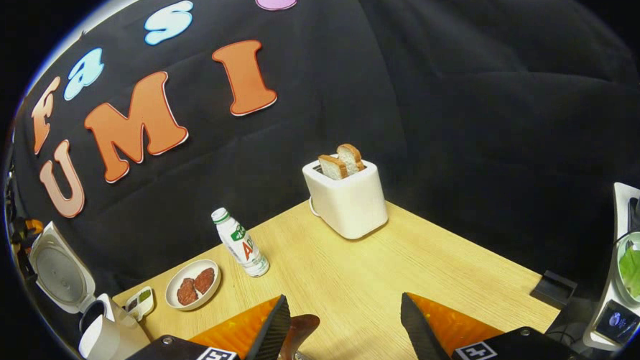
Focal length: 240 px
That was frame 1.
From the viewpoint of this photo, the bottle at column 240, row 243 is 18 in away.
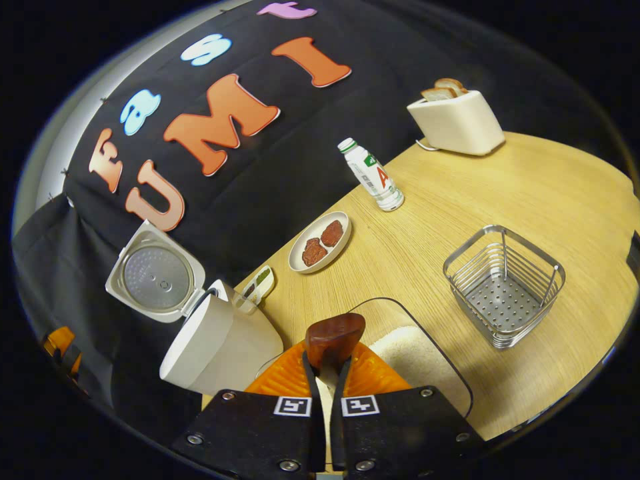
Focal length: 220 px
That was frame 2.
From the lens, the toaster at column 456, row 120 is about 12 in away.
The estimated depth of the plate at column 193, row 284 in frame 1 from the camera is 20 in.
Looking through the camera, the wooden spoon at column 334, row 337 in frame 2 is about 4 in away.
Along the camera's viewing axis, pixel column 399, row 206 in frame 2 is 18 in out.
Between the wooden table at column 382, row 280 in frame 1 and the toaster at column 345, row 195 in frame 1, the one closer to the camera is the wooden table.
